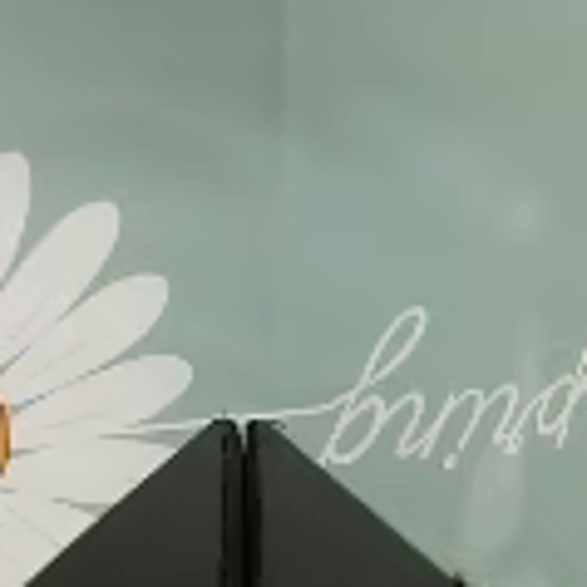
<question>What is the depth value of pixel <150, 337>, in cm? Round it. Digits only.</question>
<answer>25</answer>
<question>How much distance separates the camera from pixel <125, 199>, in cm? Round it. Digits only.</question>
<answer>24</answer>
<question>What's the range from the camera to pixel <406, 328>, in cm? Round it. Digits only.</question>
<answer>28</answer>
<question>Give me the range from the camera to pixel <520, 180>. [cm] Round it. Digits only.</question>
<answer>29</answer>
<question>Which would the camera see as farther away: pixel <219, 86> or pixel <545, 441>?</question>
<answer>pixel <545, 441></answer>
<question>Guess how far pixel <426, 392> is from the lens. [cm] Round it. Digits only.</question>
<answer>29</answer>
